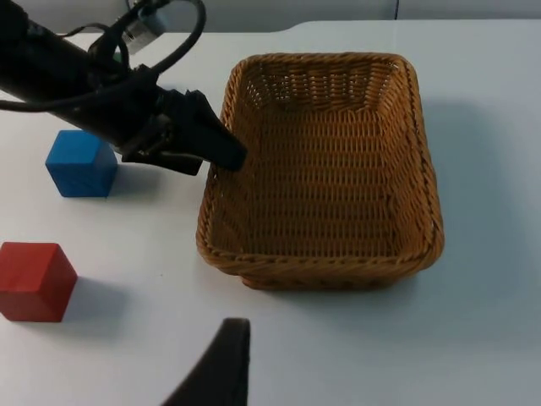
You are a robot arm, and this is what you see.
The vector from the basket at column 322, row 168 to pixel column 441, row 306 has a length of 19.0 centimetres.
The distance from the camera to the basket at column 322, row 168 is 54.5 centimetres.
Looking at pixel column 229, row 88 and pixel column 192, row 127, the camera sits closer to pixel column 192, row 127.
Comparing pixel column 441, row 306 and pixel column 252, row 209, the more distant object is pixel column 252, row 209.
